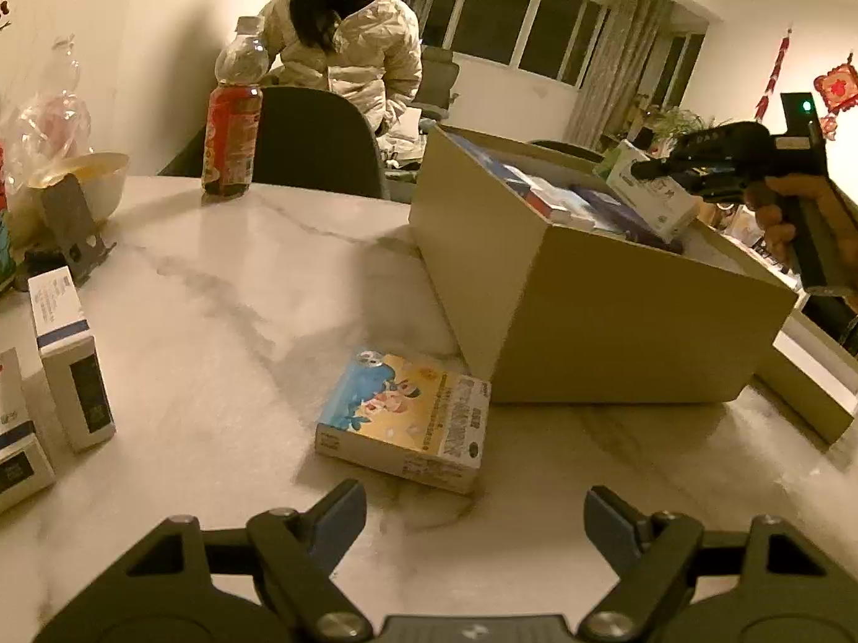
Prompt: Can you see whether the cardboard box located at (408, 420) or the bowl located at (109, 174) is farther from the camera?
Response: bowl

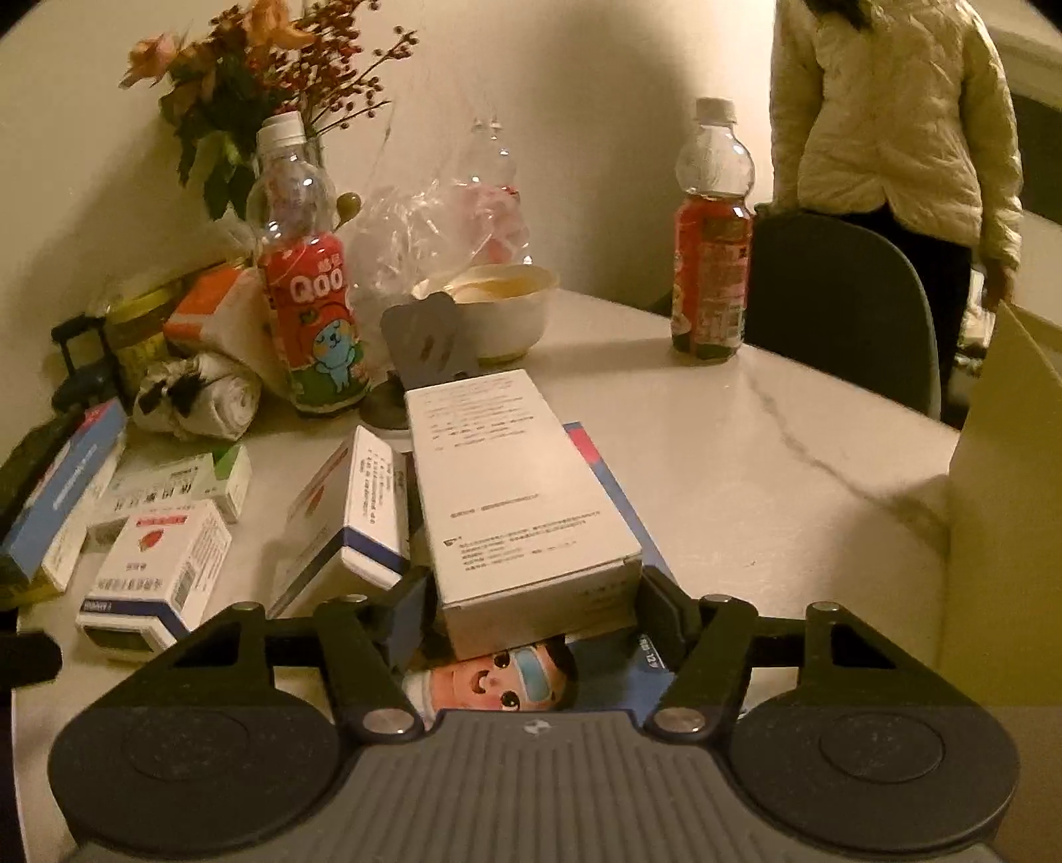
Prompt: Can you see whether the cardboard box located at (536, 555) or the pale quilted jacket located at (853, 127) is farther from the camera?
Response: pale quilted jacket

